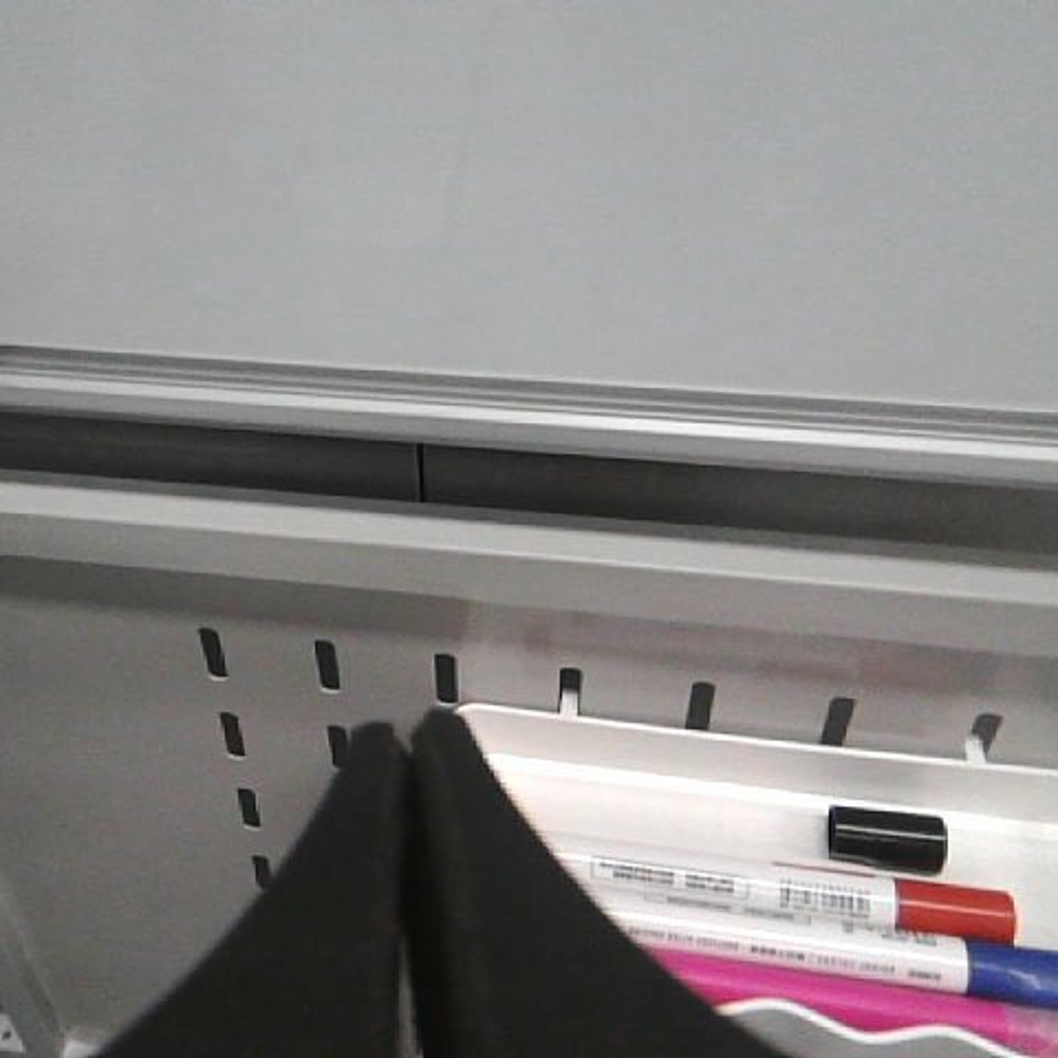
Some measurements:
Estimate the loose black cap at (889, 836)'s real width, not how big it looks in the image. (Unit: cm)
1.7

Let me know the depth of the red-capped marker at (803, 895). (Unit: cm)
31.4

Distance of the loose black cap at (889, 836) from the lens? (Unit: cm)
32.4

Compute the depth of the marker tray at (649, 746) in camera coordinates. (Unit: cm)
34.7

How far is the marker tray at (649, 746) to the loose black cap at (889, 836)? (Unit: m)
0.073

